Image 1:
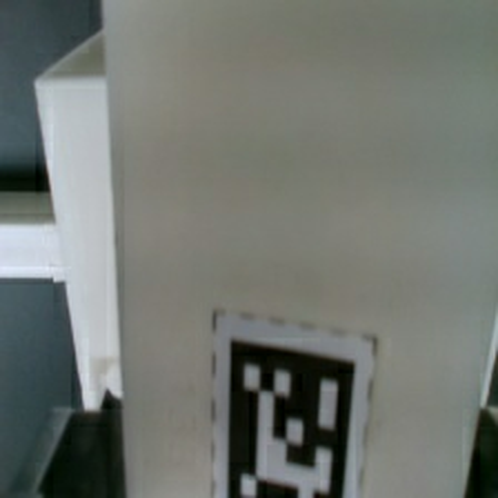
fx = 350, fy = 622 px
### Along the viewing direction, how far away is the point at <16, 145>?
22.6 cm

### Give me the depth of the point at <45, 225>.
21.0 cm

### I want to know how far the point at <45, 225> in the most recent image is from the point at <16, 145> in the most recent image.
4.4 cm

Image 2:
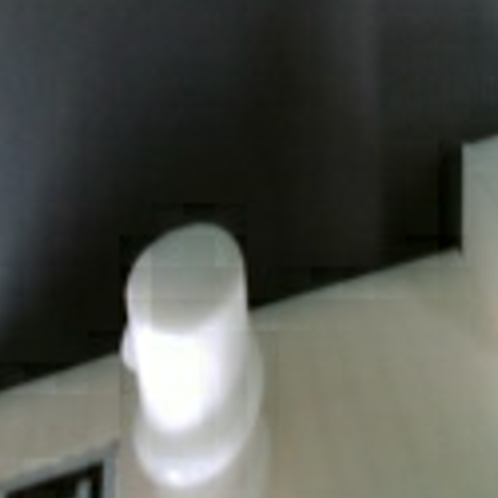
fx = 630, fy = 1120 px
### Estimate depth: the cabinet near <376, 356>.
13.1 cm

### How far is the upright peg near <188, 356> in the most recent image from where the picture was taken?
9.9 cm

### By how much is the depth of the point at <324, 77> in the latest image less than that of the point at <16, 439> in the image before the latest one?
15.5 cm

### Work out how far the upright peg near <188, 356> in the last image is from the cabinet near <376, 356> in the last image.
4.8 cm

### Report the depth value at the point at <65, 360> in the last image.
14.0 cm

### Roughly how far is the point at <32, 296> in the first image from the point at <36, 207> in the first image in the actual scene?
5.2 cm

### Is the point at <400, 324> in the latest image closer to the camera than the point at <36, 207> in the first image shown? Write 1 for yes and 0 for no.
1

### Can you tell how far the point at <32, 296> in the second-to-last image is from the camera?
25.3 cm

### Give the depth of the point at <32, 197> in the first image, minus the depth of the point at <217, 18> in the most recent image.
10.6 cm

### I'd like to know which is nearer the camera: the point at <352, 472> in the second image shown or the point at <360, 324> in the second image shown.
the point at <352, 472> in the second image shown

